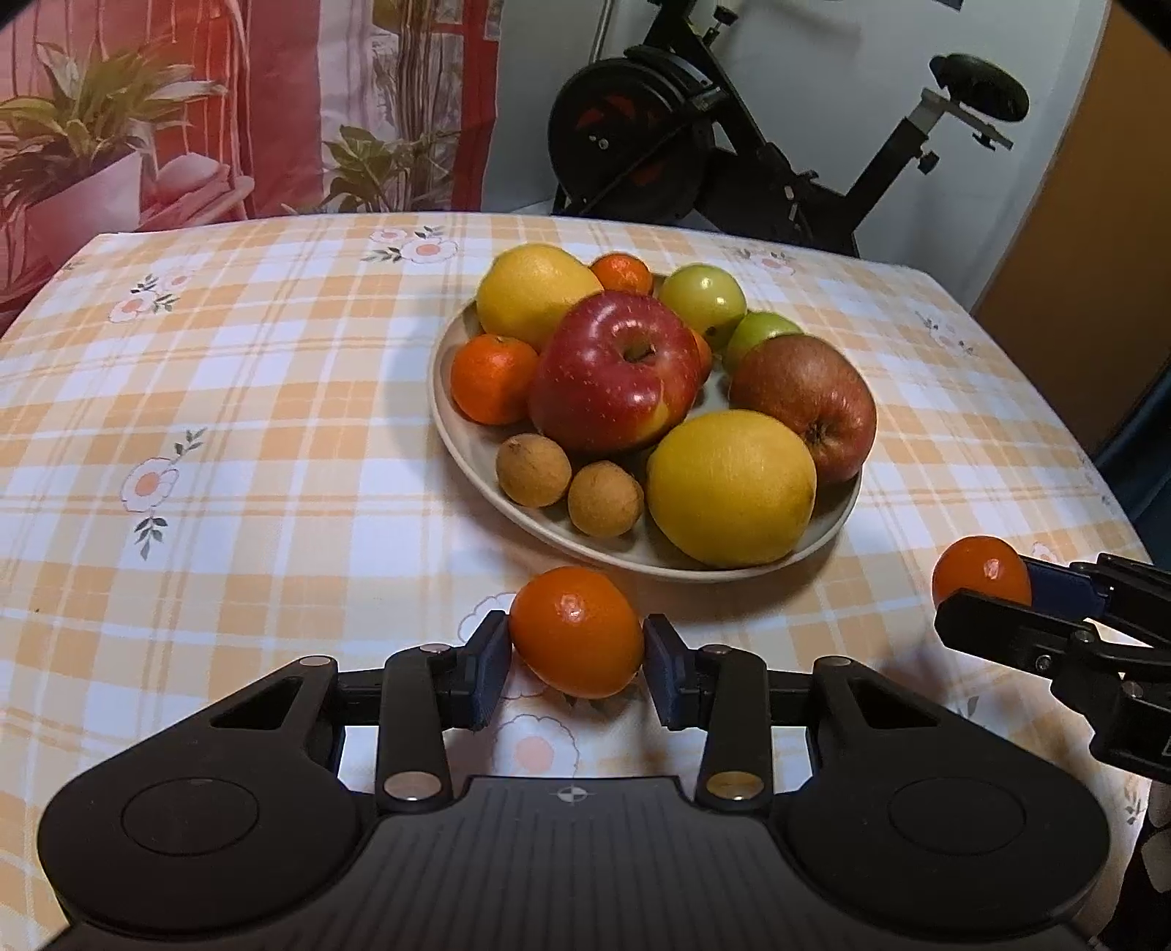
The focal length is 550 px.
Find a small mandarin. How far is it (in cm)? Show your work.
Position in the image: (491, 377)
Opposite edges: (482, 425), (500, 338)
Span in pixels = √((500 - 482)² + (425 - 338)²) = 89 px
Real span ≈ 3.6 cm
Distance = focal length · real span / span in pixels = 550 · 3.6 / 89 = 22.2 cm
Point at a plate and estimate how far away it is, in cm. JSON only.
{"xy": [468, 431], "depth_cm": 21.7}
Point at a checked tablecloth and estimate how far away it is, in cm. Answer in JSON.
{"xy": [243, 440], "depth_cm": 21.1}
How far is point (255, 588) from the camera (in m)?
0.172
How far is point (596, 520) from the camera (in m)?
0.189
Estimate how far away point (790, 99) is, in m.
1.032
